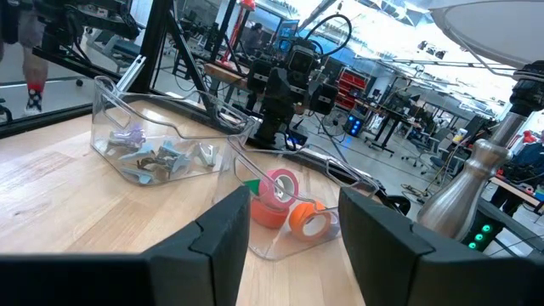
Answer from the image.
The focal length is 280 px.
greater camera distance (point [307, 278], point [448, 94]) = point [448, 94]
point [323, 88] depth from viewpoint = 576 mm
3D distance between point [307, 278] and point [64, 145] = 402 mm
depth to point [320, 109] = 590 mm
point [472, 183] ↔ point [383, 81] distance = 4735 mm
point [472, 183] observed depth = 351 mm
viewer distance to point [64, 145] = 410 mm
